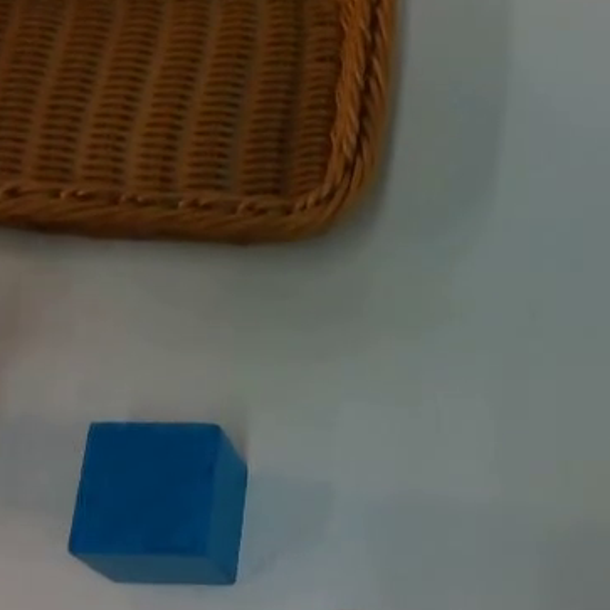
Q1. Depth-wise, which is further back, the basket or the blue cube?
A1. basket

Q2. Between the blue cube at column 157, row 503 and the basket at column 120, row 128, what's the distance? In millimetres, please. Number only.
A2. 202

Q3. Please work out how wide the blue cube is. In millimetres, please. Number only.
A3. 65

